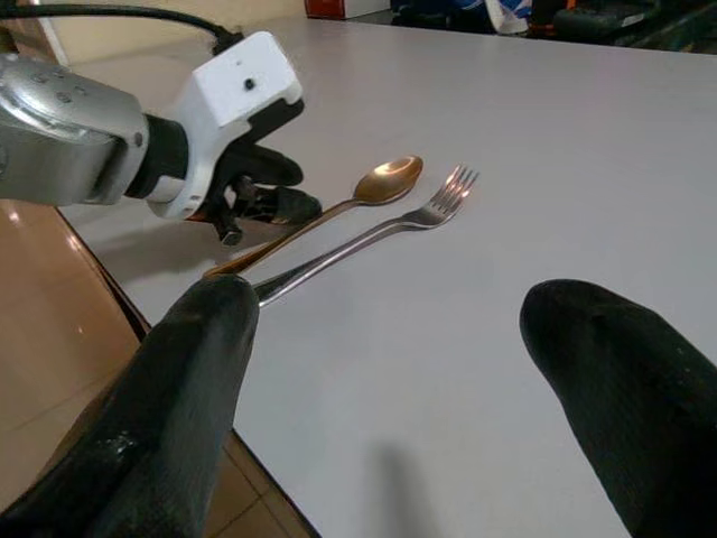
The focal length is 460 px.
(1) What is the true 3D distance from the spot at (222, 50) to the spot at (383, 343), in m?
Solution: It's about 0.162 m.
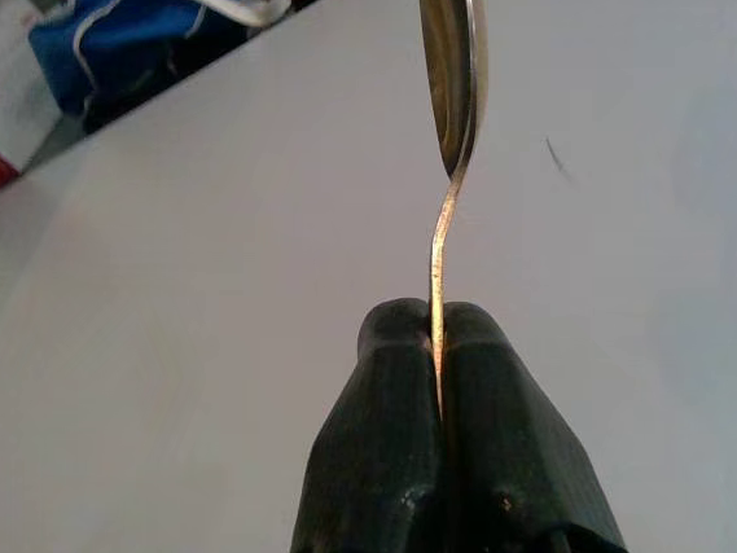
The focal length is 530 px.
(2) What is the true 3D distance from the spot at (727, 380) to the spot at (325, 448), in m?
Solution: It's about 0.122 m.
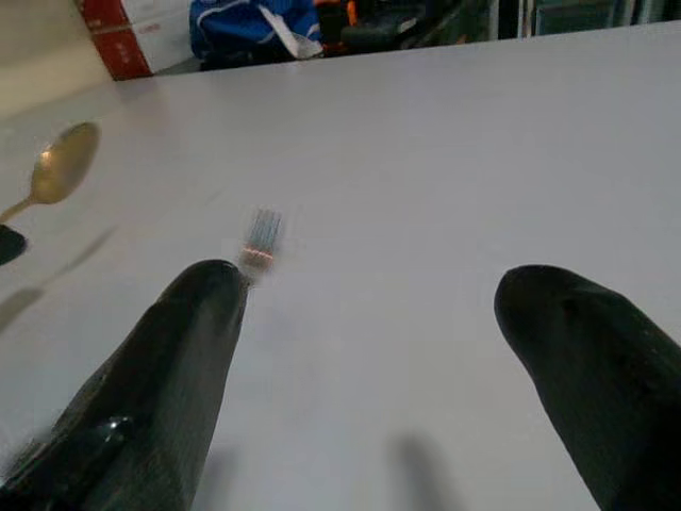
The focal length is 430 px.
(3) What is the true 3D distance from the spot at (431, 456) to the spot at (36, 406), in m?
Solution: It's about 0.173 m.
